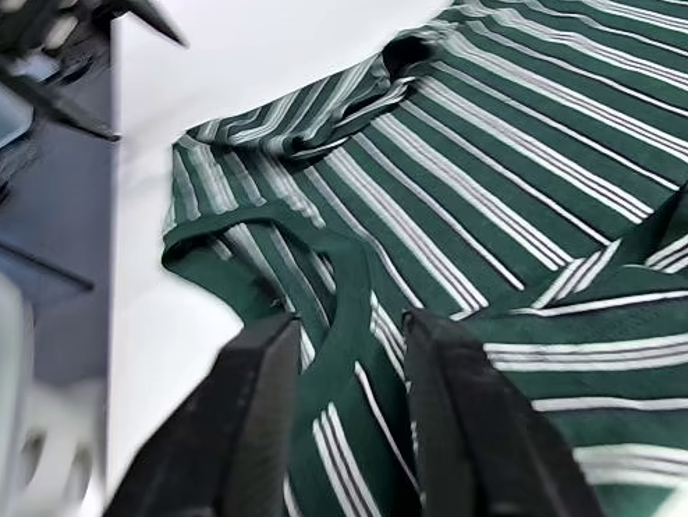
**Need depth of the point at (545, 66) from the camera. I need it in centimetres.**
24.2

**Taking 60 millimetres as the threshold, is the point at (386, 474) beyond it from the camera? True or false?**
true

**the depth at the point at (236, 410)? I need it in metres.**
0.064

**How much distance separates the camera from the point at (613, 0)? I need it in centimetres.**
25.7

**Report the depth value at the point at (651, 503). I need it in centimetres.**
10.1

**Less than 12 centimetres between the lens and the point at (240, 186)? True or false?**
false

